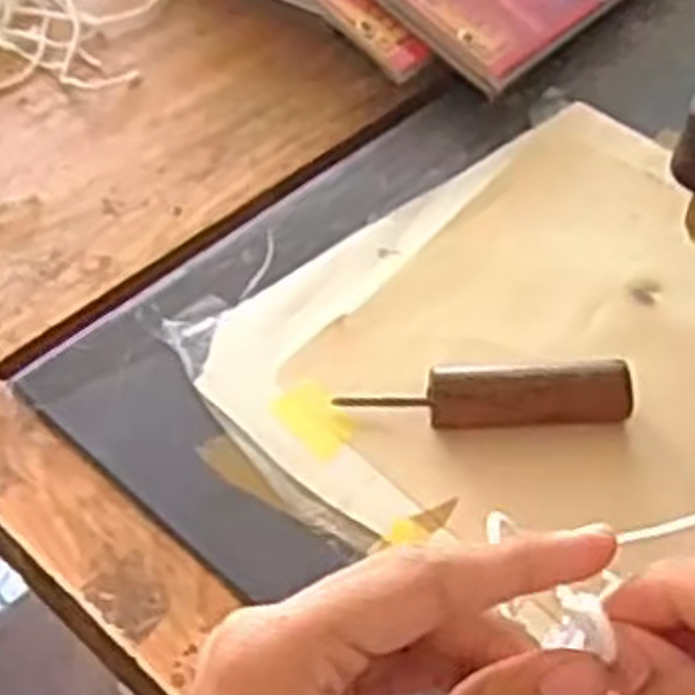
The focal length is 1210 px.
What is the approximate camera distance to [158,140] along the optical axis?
514 millimetres

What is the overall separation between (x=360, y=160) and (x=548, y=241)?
0.288 feet

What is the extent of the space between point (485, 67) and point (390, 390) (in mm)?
168

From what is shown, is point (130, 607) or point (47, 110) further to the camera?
point (47, 110)

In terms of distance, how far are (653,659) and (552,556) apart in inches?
1.18

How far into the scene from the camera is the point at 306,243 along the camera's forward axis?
46.7 centimetres

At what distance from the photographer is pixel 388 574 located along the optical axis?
261 millimetres

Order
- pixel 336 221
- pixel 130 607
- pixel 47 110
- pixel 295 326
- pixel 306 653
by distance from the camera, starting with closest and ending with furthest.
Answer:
pixel 306 653
pixel 130 607
pixel 295 326
pixel 336 221
pixel 47 110

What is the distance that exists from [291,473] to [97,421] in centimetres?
7.0

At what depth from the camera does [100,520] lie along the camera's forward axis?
38.3 centimetres

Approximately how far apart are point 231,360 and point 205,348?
1.2 centimetres

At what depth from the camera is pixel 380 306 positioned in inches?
17.40

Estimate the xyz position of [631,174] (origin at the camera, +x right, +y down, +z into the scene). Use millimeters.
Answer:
(115, -70, 494)

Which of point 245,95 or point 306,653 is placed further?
point 245,95

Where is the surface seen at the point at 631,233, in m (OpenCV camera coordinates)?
(0.109, -0.044, 0.472)

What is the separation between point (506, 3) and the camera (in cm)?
53.7

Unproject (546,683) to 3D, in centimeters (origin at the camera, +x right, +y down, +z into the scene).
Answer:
(4.3, 7.3, 26.7)

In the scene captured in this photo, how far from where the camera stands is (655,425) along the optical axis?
406 millimetres

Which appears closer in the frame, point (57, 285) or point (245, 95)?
point (57, 285)

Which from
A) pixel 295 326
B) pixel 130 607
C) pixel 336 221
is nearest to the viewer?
pixel 130 607

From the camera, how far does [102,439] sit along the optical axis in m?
0.403

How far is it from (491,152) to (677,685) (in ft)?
0.949

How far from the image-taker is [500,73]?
0.509 meters
